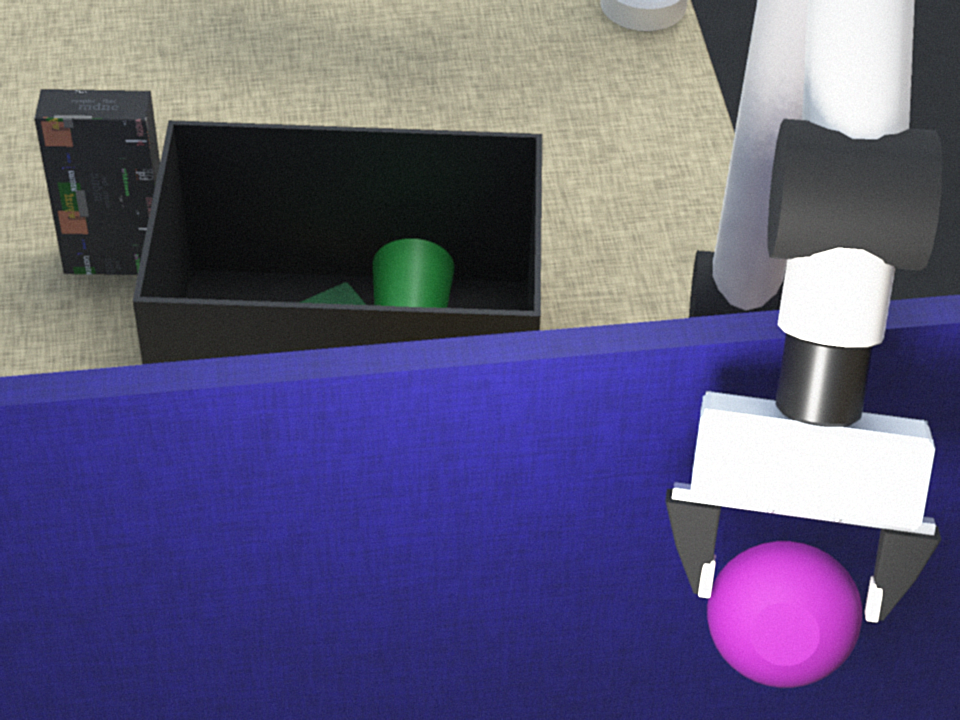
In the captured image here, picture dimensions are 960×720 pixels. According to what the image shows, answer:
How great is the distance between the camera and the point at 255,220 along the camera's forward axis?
1.668 metres

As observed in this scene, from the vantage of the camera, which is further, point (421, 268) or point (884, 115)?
point (421, 268)

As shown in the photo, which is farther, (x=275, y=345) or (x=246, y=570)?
(x=275, y=345)

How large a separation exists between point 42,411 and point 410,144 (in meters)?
0.640

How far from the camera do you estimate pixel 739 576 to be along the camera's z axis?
3.407 feet

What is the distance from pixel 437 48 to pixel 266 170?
360 millimetres

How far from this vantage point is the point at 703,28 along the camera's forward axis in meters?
3.418

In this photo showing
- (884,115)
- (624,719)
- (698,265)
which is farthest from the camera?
(698,265)

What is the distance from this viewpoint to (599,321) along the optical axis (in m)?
1.690

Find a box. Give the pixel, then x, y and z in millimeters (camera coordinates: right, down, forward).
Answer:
(99, 175), at (-311, -151, 1625)

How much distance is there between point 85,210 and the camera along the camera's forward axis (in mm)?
1655

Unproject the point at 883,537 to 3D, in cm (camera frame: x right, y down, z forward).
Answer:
(20.6, 9.1, 101.4)

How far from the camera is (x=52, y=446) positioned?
3.400ft

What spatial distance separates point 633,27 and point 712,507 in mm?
1006

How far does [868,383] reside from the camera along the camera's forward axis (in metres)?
1.090

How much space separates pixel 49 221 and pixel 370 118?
0.313 meters

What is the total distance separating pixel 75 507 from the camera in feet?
3.531

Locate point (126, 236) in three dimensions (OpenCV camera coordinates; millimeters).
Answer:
(-298, -104, 1677)
